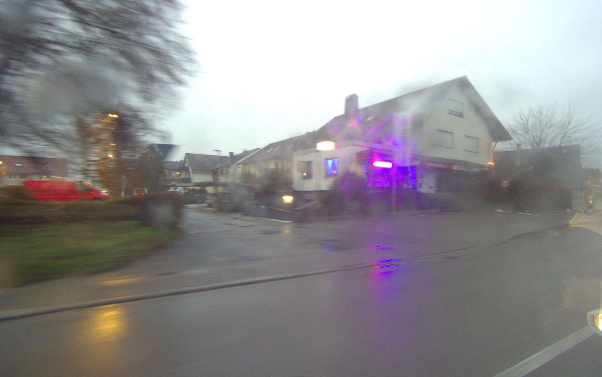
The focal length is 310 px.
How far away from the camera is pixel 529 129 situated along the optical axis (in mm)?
33880

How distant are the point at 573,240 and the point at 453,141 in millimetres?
19084

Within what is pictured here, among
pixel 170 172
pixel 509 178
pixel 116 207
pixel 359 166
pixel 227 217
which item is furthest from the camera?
pixel 509 178

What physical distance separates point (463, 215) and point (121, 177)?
24.2 metres

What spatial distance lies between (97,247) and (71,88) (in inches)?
121

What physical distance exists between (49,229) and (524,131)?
135 feet

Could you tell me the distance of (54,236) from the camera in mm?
8448

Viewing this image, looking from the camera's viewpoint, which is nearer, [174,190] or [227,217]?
[174,190]

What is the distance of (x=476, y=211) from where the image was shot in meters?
20.8

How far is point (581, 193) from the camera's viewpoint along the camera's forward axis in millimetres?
32086

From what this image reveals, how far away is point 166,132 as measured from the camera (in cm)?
1067

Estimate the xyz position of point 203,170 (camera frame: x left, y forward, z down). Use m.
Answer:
(25.18, 77.62, -4.87)

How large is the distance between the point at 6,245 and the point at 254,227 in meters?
6.95

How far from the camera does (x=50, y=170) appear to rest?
459 inches

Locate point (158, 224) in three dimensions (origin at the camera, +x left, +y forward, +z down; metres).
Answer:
(4.72, 10.10, 1.05)

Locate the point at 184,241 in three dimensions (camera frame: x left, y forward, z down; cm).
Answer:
(333, 862, 136)

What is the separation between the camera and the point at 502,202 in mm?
25917

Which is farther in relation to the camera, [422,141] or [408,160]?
[422,141]

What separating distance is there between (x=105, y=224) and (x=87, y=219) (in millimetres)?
1103

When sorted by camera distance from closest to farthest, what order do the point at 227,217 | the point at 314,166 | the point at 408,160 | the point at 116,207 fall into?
1. the point at 116,207
2. the point at 227,217
3. the point at 408,160
4. the point at 314,166

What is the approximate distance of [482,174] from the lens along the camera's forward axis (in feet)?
87.8

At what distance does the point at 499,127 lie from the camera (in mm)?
30501

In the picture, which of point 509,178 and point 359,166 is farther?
point 509,178
